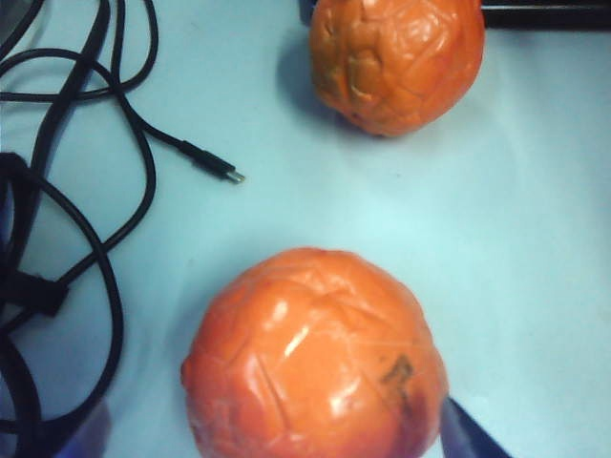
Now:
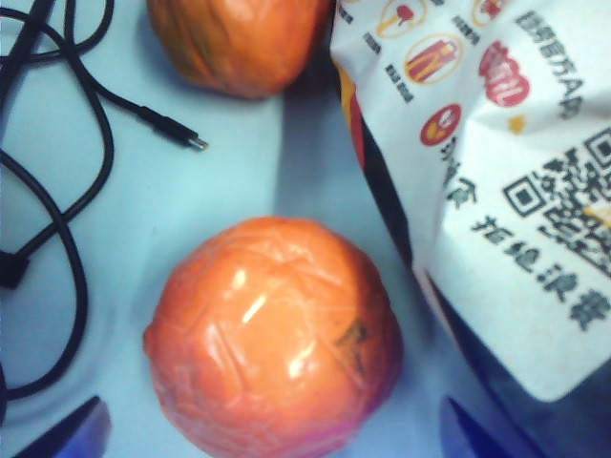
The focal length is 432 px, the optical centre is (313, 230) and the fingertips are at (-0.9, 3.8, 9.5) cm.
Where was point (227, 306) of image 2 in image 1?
[268, 339]
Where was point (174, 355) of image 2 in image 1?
[213, 389]
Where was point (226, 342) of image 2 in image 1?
[267, 376]
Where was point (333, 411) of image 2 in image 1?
[379, 454]
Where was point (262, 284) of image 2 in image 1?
[303, 316]
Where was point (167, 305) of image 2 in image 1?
[206, 336]
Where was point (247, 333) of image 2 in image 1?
[288, 368]
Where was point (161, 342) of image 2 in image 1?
[200, 374]
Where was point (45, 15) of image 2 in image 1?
[96, 54]
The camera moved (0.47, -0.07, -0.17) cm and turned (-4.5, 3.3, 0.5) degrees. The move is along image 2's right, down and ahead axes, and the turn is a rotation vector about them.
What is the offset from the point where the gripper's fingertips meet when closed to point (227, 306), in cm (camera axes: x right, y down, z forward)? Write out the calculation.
Same point in image 1: (268, 339)
Lens distortion: small
Corrected for the turn = (268, 339) rotated by (4.5, -3.3, -0.5) degrees = (244, 305)
Shift in x = 244 - 227 = 17 px
Pixels from centre = 244 - 313 = -69 px
Depth = (focal length * move right - pixels from centre * move ahead) / shift = (432 * 0.47 - (-69) * (-0.17)) / 17 = (203.04 - 11.73) / 17 = 191.31 / 17 = 11.3 cm
Right of the camera = (x - centre x) * depth / focal length = (227 - 313) * 11.3 / 432 = -2.2 cm
Down from the camera = (y - centre y) * depth / focal length = (306 - 230) * 11.3 / 432 = 2.0 cm
Offset = (right, down, depth) - fingertips = (-2.2, 2.0, 11.3) - (-0.9, 3.8, 9.5) = (-1.3, -1.8, 1.8) cm
Between the fingers? no
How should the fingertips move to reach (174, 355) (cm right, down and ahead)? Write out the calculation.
Same point in image 1: (213, 389)
Lens distortion: small
Corrected for the turn = (213, 389) rotated by (4.5, -3.3, -0.5) degrees = (191, 354)
Shift in x = 191 - 174 = 17 px
Pixels from centre = 191 - 313 = -122 px
Depth = (focal length * move right - pixels from centre * move ahead) / shift = (432 * 0.47 - (-122) * (-0.17)) / 17 = (203.04 - 20.74) / 17 = 182.3 / 17 = 10.7 cm
Right of the camera = (x - centre x) * depth / focal length = (174 - 313) * 10.7 / 432 = -3.4 cm
Down from the camera = (y - centre y) * depth / focal length = (355 - 230) * 10.7 / 432 = 3.1 cm
Offset = (right, down, depth) - fingertips = (-3.4, 3.1, 10.7) - (-0.9, 3.8, 9.5) = (-2.5, -0.7, 1.2) cm
Between the fingers? maybe
